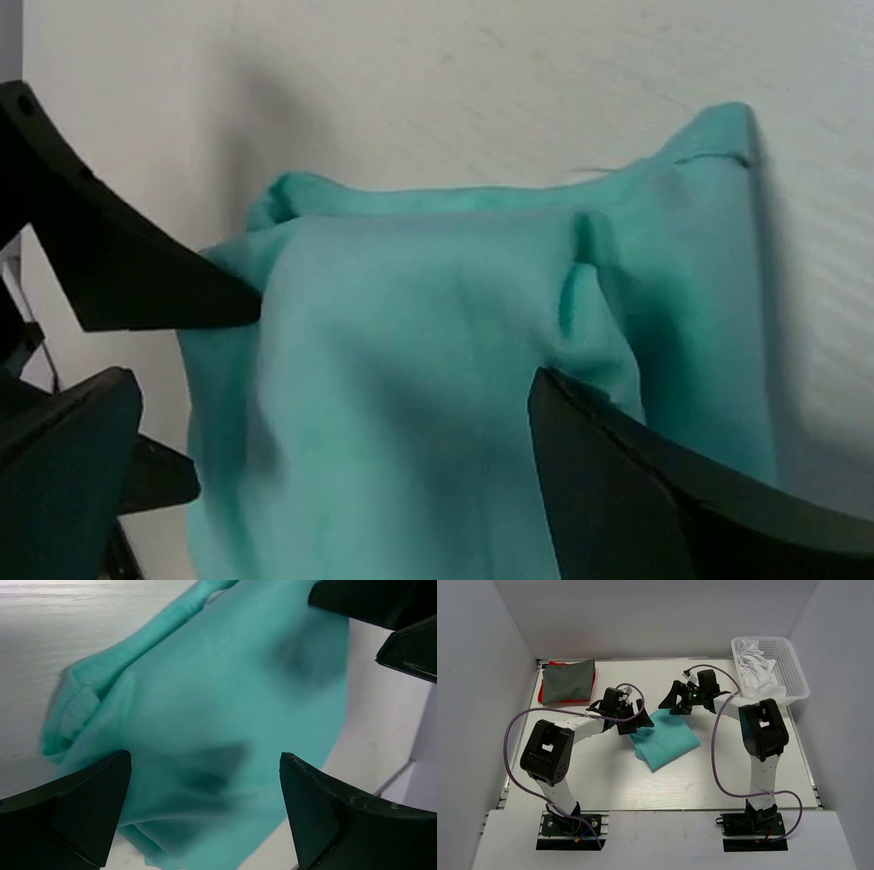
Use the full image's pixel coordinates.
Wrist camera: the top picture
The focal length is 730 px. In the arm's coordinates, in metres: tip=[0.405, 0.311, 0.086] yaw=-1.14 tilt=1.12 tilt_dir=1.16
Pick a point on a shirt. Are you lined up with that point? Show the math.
Shirt: at (459, 406)
Spot straight below the gripper: (482, 358)
Error right in the image ≈ -0.008 m
Error up in the image ≈ -0.013 m
Image right, in the arm's axes = (cos(yaw), sin(yaw)) = (cos(-1.14), sin(-1.14)) = (0.418, -0.909)
Image up, in the arm's axes = (-sin(yaw), cos(yaw)) = (0.909, 0.418)
Move = error right × image right + error up × image up = -0.008 × (0.418, -0.909) + (-0.013) × (0.909, 0.418) = (-0.015, 0.002) m
New position = tip + move = (0.405, 0.311) + (-0.015, 0.002) = (0.390, 0.313) m
Length of the move = √((-0.015)² + 0.002²) = 0.015 m
Lined up (within 0.02 m)? 0.015 < 0.02, so yes
